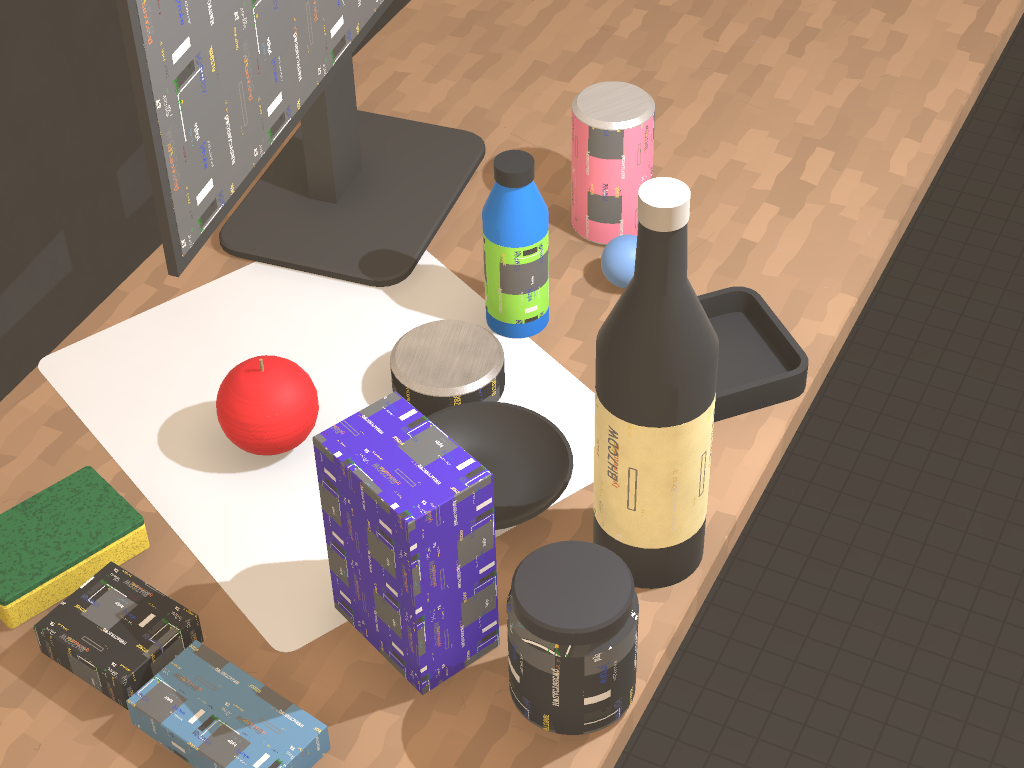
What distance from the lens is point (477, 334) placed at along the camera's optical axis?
1.349m

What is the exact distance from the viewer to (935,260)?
290.1 cm

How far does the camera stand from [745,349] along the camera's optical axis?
137.9 centimetres

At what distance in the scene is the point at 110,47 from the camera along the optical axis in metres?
1.743

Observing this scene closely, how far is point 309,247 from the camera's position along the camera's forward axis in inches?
57.95

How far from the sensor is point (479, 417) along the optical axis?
1.305m

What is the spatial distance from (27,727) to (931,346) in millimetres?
1892

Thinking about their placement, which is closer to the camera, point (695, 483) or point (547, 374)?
point (695, 483)

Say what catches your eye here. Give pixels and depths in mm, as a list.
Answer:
- monitor [244, 108]: 1283 mm
- sponge [63, 542]: 1208 mm

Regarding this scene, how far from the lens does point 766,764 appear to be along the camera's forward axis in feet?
7.177

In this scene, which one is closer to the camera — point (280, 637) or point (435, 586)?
point (435, 586)

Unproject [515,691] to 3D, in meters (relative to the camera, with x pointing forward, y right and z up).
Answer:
(1.119, 0.002, -0.192)

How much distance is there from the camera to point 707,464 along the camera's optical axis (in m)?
1.158

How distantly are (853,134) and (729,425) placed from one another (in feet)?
1.301

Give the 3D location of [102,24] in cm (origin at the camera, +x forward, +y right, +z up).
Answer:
(172.1, -39.2, 34.5)

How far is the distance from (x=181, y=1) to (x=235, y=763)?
0.485 metres

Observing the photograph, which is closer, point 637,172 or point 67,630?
point 67,630

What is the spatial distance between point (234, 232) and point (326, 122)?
0.121 metres
